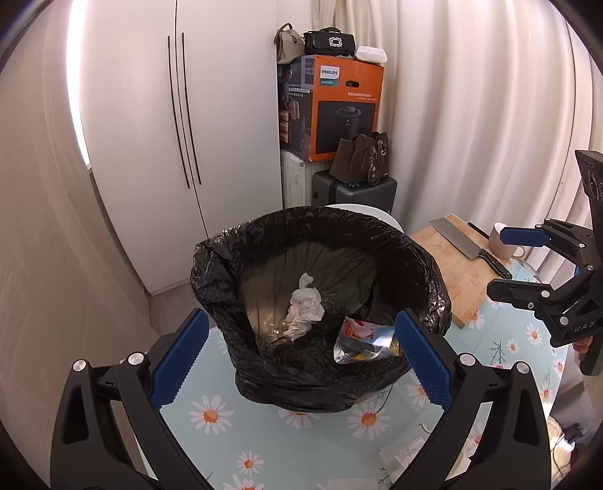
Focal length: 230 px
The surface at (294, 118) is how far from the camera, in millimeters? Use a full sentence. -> The surface at (294, 118) sits 1038 millimeters from the camera.
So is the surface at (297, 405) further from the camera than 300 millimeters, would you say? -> no
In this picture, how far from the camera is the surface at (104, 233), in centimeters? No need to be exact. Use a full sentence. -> The surface at (104, 233) sits 80 centimeters from the camera.
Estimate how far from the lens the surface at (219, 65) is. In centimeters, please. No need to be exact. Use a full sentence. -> Looking through the camera, the surface at (219, 65) is about 78 centimeters away.
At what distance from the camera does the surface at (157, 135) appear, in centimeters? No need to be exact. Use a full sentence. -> Measured from the camera, the surface at (157, 135) is 83 centimeters away.
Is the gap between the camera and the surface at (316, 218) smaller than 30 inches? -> yes
